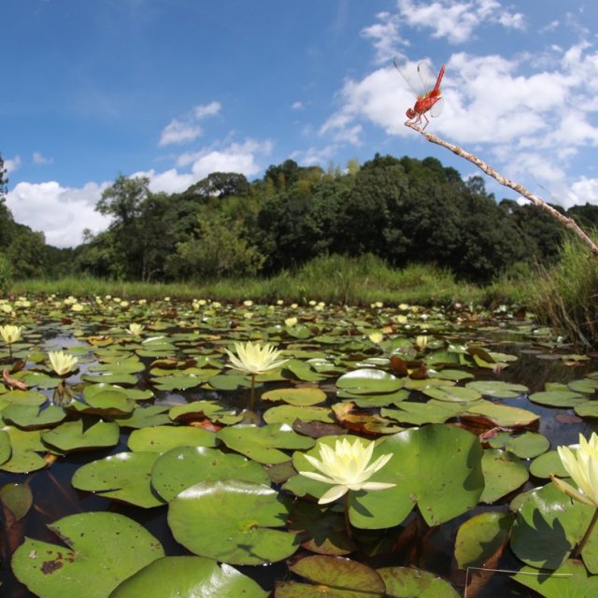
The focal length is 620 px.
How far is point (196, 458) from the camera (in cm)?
94.5
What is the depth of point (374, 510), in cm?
79.4
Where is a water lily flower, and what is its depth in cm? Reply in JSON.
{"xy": [347, 468], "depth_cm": 69.7}
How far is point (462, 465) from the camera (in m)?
0.845
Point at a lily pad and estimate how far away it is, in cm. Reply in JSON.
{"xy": [232, 522], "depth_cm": 79.8}
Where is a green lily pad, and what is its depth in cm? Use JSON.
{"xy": [422, 478], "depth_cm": 85.5}
